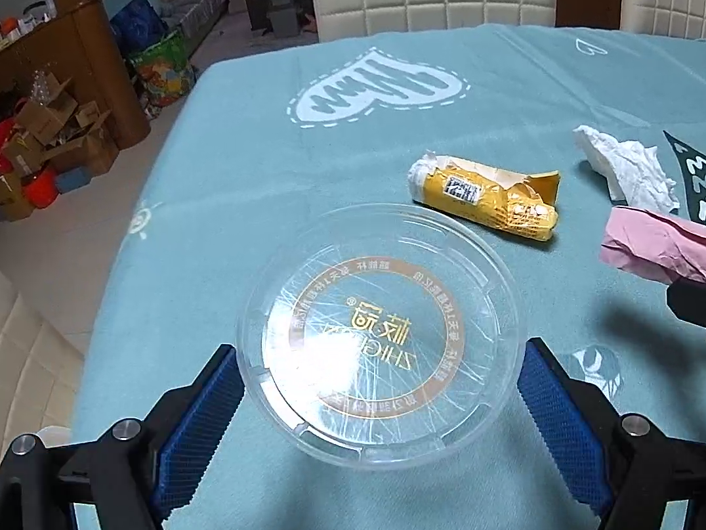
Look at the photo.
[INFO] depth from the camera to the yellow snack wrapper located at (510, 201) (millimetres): 215
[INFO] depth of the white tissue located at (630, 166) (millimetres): 215
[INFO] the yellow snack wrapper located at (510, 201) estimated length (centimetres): 8.3
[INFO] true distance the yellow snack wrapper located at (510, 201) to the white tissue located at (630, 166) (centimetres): 8.8
